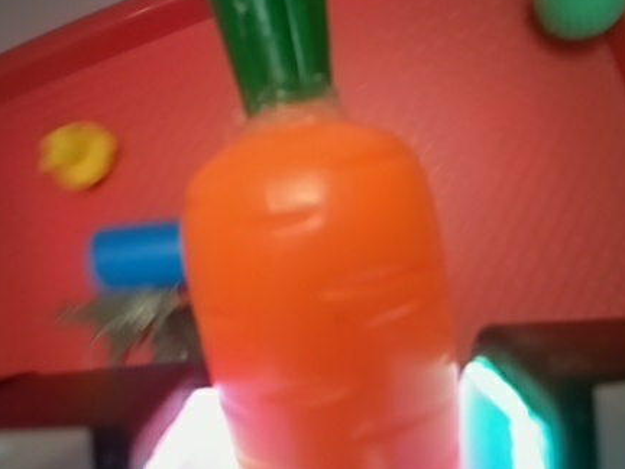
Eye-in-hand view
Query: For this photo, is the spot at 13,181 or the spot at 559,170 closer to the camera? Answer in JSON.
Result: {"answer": "spot at 559,170"}
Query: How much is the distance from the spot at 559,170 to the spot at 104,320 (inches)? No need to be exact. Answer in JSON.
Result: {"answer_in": 10}
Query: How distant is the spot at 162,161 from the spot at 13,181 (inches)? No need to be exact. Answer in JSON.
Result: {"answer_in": 4}
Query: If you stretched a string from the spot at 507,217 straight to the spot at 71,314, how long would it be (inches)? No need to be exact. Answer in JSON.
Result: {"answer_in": 10}
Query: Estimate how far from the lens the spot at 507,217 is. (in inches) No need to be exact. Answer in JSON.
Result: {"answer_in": 10}
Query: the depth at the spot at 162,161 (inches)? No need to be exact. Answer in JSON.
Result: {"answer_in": 11}
